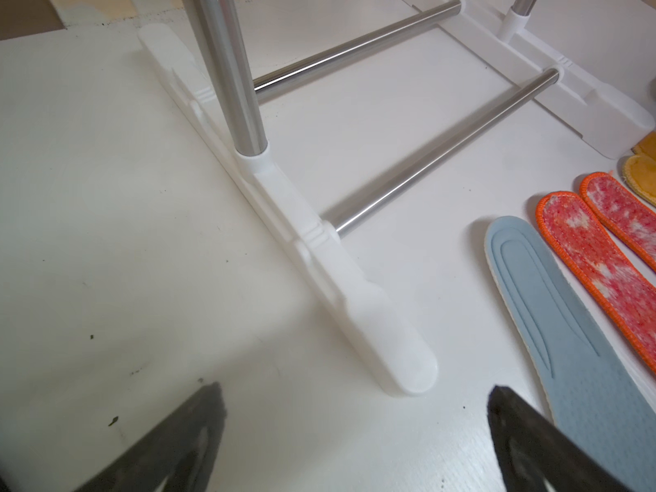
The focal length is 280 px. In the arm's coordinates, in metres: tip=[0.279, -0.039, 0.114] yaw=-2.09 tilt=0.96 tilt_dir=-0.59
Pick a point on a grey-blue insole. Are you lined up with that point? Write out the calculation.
Grey-blue insole: at (602, 412)
Where the gripper would land, going straight down: (342, 400)
Gap right in the picture ≈ 0.195 m
Gap up in the picture ≈ -0.008 m
Picture right, in the arm's axes = (cos(yaw), sin(yaw)) = (cos(-2.09), sin(-2.09)) = (-0.496, -0.868)
Picture up, in the arm's axes = (-sin(yaw), cos(yaw)) = (0.868, -0.496)
Move = gap right × picture right + gap up × picture up = 0.195 × (-0.496, -0.868) + (-0.008) × (0.868, -0.496) = (-0.104, -0.165) m
New position = tip + move = (0.279, -0.039) + (-0.104, -0.165) = (0.175, -0.204) m
Distance to move = √((-0.104)² + (-0.165)²) = 0.195 m
Lined up (within 0.02 m)? 0.195 ≥ 0.02, so no
